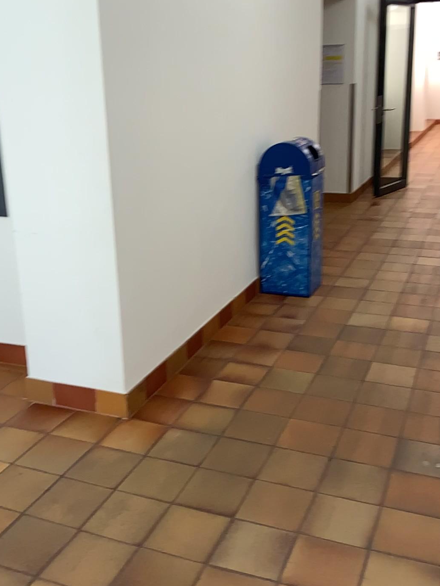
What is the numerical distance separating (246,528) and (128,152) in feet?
5.32

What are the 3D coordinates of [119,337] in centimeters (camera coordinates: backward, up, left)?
(-311, -20, 46)

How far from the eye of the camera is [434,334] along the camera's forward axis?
4055 mm

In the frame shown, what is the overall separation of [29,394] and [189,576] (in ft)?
4.97

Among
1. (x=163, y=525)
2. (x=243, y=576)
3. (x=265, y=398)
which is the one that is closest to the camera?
(x=243, y=576)

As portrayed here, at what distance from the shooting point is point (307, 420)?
3.17m

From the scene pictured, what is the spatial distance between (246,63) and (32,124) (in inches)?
68.8

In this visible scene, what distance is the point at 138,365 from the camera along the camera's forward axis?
130 inches

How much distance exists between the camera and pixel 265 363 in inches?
148

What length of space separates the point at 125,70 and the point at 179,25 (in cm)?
58

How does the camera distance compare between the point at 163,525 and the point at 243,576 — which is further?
the point at 163,525

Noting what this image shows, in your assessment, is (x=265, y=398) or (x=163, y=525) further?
(x=265, y=398)

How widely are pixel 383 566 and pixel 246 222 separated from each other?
8.61 ft

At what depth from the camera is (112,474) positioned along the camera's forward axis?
279 centimetres

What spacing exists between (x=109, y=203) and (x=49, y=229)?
1.24 ft

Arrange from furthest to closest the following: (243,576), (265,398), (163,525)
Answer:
(265,398) → (163,525) → (243,576)

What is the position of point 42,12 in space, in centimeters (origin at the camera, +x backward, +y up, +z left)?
(-276, 117, 74)

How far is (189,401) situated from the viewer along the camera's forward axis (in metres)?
3.34

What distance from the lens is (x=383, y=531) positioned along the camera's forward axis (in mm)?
2432

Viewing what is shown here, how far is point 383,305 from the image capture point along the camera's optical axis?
4.54 m

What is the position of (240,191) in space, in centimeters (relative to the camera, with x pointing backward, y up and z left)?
(-432, 65, -13)

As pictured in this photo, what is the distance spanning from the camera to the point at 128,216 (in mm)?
3039
